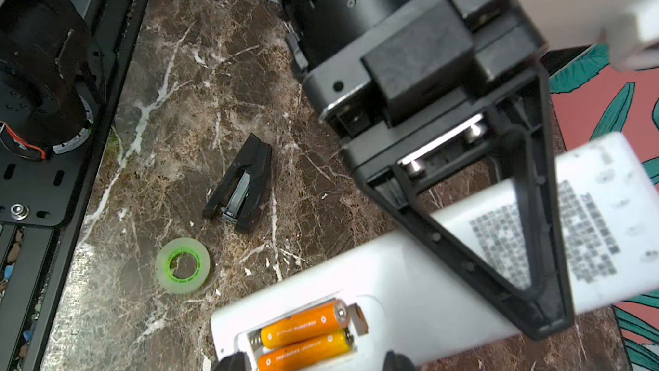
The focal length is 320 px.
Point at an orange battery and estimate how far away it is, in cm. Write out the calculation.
Location: (300, 355)
Edge pixels: (258, 370), (351, 336)
Span in pixels = √((351 - 258)² + (370 - 336)²) = 99 px
Physical span ≈ 4.3 cm
Distance from the camera = focal length × physical span / span in pixels = 320 × 4.3 / 99 = 13.9 cm
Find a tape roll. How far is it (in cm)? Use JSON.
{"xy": [185, 249], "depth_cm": 32.5}
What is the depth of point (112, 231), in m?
0.32
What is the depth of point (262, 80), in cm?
44.1
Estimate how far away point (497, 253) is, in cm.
11.7
